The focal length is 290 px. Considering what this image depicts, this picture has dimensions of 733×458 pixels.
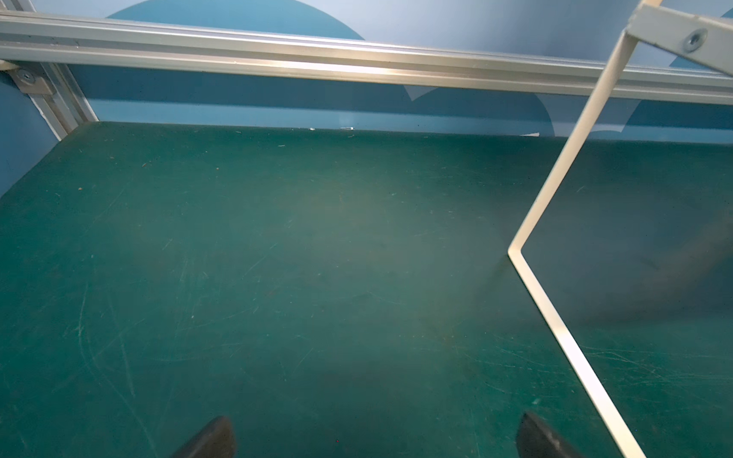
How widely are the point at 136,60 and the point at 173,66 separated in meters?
0.030

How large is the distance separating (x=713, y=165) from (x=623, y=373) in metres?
0.401

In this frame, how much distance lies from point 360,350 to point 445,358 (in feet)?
0.179

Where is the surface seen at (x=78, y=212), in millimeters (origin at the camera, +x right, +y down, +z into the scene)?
(-238, -12, 247)

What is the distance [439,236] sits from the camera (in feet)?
0.834

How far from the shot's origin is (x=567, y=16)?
0.361 meters

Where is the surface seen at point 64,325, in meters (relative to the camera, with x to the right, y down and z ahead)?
(-0.186, 0.056, 0.179)

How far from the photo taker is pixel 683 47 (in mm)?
126

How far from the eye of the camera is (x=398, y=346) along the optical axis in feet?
0.592

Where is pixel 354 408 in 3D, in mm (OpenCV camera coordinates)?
(-7, 95, 154)

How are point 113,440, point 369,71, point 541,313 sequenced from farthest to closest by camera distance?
1. point 369,71
2. point 541,313
3. point 113,440

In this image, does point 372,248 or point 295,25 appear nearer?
point 372,248

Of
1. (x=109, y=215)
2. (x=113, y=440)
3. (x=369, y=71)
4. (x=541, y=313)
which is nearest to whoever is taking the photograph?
(x=113, y=440)

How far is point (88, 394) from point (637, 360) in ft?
1.104

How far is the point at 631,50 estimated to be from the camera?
152 mm

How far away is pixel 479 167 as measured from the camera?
1.109 ft

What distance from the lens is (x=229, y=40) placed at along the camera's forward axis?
0.294 metres

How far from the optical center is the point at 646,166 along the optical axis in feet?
1.202

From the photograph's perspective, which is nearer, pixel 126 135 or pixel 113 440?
pixel 113 440

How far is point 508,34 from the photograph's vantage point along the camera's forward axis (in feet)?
1.207

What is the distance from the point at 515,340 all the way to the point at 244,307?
18.5 cm

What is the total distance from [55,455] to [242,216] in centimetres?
17.0

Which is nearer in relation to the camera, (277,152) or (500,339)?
(500,339)
